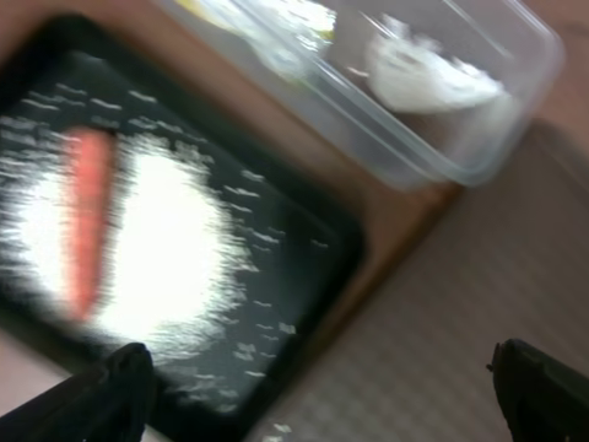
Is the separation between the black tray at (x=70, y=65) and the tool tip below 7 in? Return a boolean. False
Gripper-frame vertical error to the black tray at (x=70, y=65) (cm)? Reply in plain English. The TCP, moving up or down in the gripper's frame to center on the black tray at (x=70, y=65), needs to go 4.7 cm up.
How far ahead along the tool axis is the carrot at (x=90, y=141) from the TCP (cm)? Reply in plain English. Depth-wise, along the approach, the carrot at (x=90, y=141) lies in front of the fingers by 18.9 cm.
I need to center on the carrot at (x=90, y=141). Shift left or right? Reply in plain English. To reach the carrot at (x=90, y=141), the hand has to go left.
